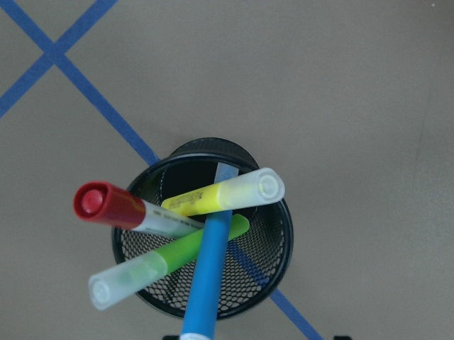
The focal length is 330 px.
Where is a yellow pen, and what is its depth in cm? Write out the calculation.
Location: (228, 195)
Endpoints: (219, 182), (227, 210)
Span in pixels = √((227 − 219)² + (210 − 182)²) = 29 px
True span ≈ 1.5 cm
Depth = focal length × true span / span in pixels = 330 × 1.5 / 29 = 17.1 cm
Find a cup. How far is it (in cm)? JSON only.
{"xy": [281, 237], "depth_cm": 17.1}
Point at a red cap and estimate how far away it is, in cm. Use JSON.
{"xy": [108, 205], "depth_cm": 12.2}
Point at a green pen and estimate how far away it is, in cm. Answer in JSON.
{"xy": [159, 265], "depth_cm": 16.4}
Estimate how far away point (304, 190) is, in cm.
25.6
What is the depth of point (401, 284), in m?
0.27
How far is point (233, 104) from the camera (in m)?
0.24
